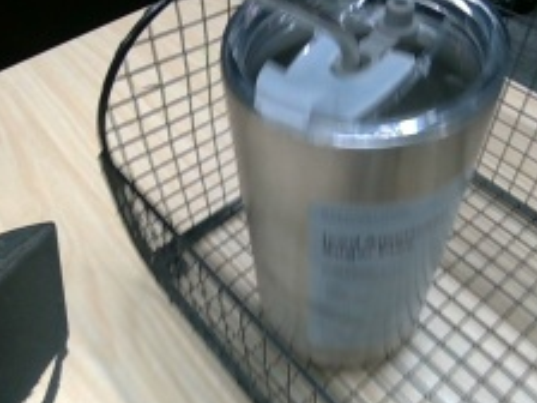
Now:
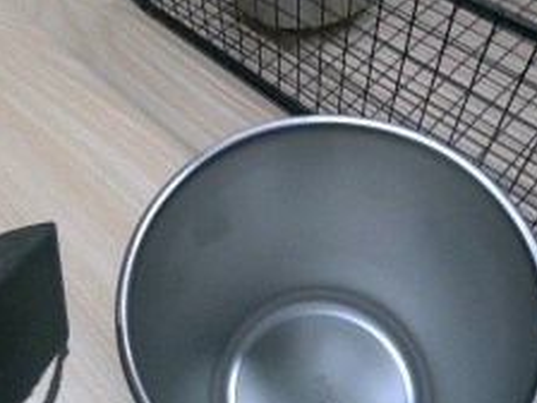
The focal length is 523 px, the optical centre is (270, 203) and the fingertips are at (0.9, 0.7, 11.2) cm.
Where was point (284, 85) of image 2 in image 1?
out of view
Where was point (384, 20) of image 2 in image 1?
[429, 359]
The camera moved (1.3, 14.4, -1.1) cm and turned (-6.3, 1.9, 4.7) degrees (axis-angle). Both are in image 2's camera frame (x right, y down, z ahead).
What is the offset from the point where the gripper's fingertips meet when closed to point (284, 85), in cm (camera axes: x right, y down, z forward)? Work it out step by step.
Match in image 1: out of view, so can't triangulate
Depth by eye ≈ 27.2 cm
Right of the camera = (x - centre x) · depth / focal length = (284 - 270) · 27.2 / 523 = 0.7 cm
Down from the camera = (y - centre y) · depth / focal length = (85 - 203) · 27.2 / 523 = -6.1 cm
Offset = (right, down, depth) - fingertips = (0.7, -6.1, 27.2) - (0.9, 0.7, 11.2) = (-0.2, -6.8, 16.0) cm
Between the fingers? no
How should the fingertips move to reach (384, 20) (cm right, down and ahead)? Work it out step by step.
Match in image 1: (429, 359)
Lens distortion: small
Corrected for the turn = (429, 359) rotated by (6.3, -1.9, -4.7) degrees = (416, 285)
Shift in y = 285 - 20 = 265 px
Pixels from centre = 285 - 203 = 82 px
Depth = (focal length · move down - pixels from centre · move ahead) / shift = (523 · 14.4 - 82 · (-1.1)) / 265 = (7531.2 - (-90.2)) / 265 = 7621.4 / 265 = 28.8 cm
Right of the camera = (x - centre x) · depth / focal length = (384 - 270) · 28.8 / 523 = 6.3 cm
Down from the camera = (y - centre y) · depth / focal length = (20 - 203) · 28.8 / 523 = -10.1 cm
Offset = (right, down, depth) - fingertips = (6.3, -10.1, 28.8) - (0.9, 0.7, 11.2) = (5.4, -10.8, 17.6) cm
Between the fingers? no
